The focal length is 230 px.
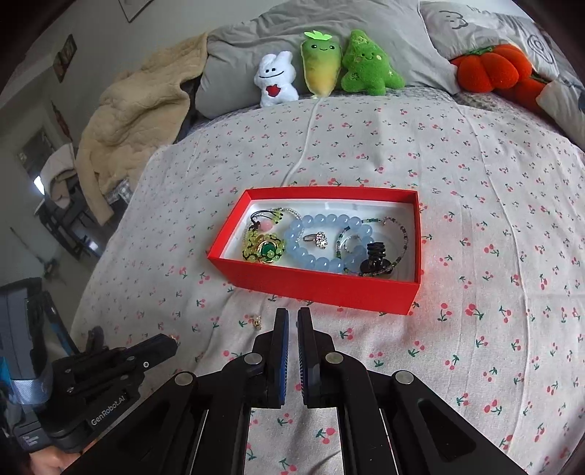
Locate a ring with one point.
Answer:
(317,239)

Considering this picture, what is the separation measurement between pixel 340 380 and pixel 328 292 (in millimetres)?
107

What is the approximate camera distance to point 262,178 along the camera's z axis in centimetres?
32.5

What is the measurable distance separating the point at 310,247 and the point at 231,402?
15.3 centimetres

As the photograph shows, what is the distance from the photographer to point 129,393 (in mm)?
89

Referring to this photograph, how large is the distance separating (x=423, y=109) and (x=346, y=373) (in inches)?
16.75

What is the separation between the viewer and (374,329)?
0.168 meters

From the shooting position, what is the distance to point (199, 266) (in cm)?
25.8

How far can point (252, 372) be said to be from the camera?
0.237ft

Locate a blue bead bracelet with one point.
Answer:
(318,263)

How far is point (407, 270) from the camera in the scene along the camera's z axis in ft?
0.489

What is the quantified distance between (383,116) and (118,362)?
1.534 feet

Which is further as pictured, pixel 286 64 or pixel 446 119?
pixel 286 64

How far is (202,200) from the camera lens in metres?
0.350

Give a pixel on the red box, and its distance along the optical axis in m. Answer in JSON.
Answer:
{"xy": [322, 290], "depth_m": 0.173}

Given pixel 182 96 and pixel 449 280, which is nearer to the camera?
pixel 449 280

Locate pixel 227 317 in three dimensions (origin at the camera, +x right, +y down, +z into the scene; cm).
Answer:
(-6.6, 6.0, 21.3)

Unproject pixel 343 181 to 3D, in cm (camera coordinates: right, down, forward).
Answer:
(6.1, -9.4, 26.4)

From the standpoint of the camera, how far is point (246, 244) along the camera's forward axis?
0.192 m

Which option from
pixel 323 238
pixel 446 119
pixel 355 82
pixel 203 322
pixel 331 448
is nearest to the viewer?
pixel 331 448
